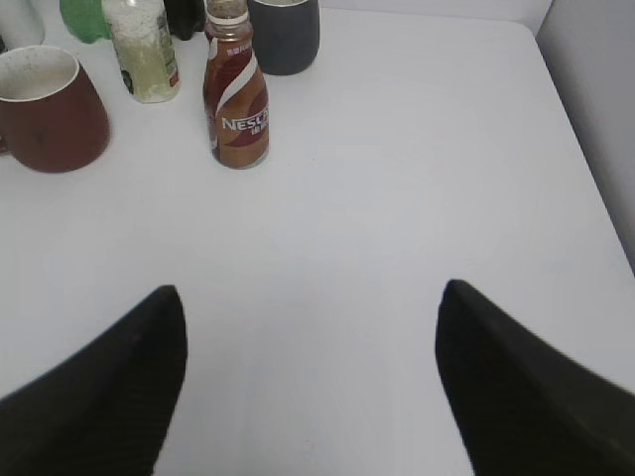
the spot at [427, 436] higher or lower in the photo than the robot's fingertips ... lower
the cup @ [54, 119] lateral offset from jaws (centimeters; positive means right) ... -21
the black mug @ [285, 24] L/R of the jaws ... left
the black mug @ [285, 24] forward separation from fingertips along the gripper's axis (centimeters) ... 44
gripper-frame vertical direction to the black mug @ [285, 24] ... up
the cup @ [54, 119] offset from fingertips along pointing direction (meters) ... 0.30
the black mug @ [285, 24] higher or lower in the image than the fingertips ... higher
